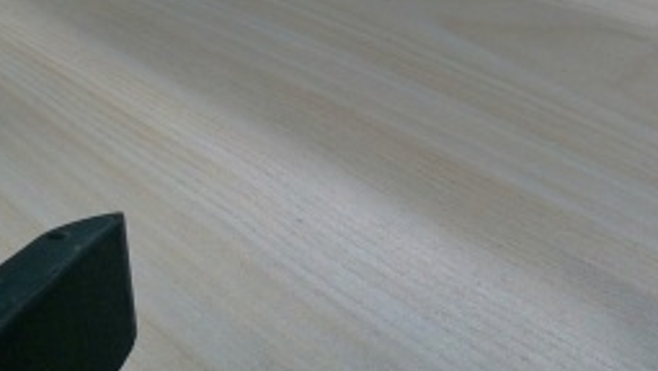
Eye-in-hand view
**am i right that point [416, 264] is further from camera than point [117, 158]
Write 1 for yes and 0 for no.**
0

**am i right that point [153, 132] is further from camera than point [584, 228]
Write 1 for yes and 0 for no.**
1

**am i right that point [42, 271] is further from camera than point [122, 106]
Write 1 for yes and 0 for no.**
0

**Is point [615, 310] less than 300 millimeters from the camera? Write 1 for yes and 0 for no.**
1

